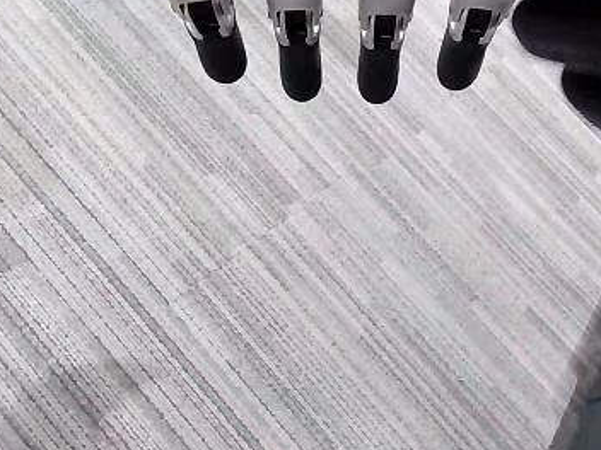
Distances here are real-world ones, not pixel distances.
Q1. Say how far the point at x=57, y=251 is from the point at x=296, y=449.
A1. approx. 317 mm

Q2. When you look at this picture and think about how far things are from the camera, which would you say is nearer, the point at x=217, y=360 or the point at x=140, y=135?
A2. the point at x=217, y=360

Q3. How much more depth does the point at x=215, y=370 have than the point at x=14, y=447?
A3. approx. 79 mm

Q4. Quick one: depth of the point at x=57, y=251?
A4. approx. 564 mm

